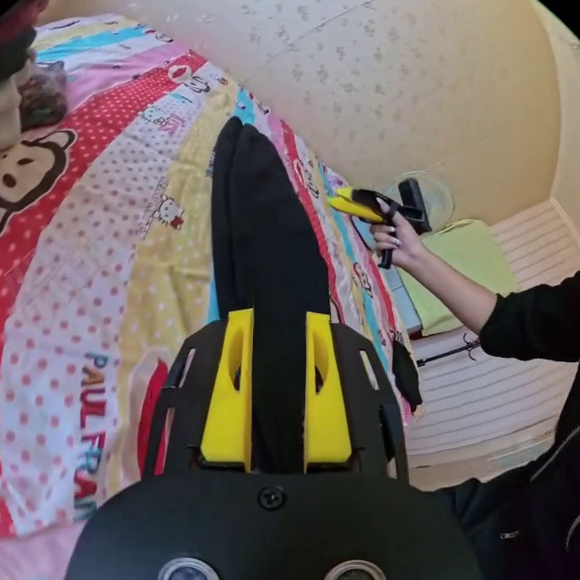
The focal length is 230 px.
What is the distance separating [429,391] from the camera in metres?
2.040

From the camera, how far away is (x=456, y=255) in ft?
6.481

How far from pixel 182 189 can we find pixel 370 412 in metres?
0.410

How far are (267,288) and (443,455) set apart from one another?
2.716 meters

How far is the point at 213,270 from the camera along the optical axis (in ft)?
1.078

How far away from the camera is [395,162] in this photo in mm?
1496

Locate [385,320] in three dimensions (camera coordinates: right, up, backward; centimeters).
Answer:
(45.9, -13.5, -103.7)

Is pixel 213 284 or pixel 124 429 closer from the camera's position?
pixel 124 429

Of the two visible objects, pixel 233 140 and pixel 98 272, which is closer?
pixel 98 272

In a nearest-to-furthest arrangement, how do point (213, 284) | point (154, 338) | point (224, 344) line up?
point (224, 344), point (154, 338), point (213, 284)

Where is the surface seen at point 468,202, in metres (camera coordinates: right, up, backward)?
(1.796, 0.932, -1.841)

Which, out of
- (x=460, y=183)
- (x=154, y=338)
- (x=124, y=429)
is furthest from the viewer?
(x=460, y=183)

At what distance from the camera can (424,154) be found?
1.432 m

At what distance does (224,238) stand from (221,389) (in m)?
0.328

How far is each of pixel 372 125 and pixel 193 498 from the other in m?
1.755

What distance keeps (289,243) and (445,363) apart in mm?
2412

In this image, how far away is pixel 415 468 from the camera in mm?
1799

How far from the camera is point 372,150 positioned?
4.633 ft

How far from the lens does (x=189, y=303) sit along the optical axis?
0.882 feet

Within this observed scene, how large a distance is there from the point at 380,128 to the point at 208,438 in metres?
1.768

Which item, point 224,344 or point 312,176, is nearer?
point 224,344

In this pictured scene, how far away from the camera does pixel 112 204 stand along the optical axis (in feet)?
0.744

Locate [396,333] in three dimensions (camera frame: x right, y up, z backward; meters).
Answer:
(0.526, -0.201, -1.047)
